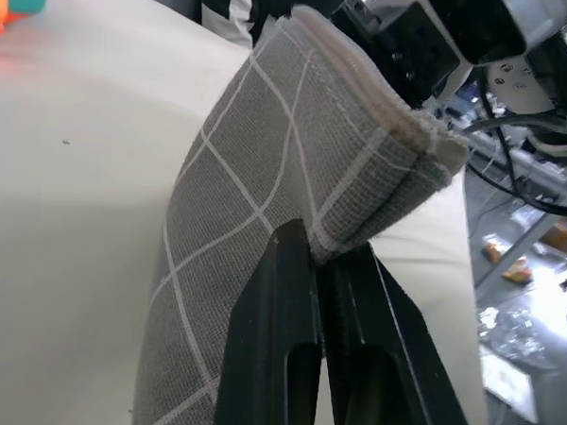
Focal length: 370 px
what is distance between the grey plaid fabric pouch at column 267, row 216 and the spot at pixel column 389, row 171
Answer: 54mm
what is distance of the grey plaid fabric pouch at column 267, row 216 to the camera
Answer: 112mm
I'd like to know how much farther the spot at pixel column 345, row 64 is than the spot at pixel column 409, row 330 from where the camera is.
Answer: 22mm
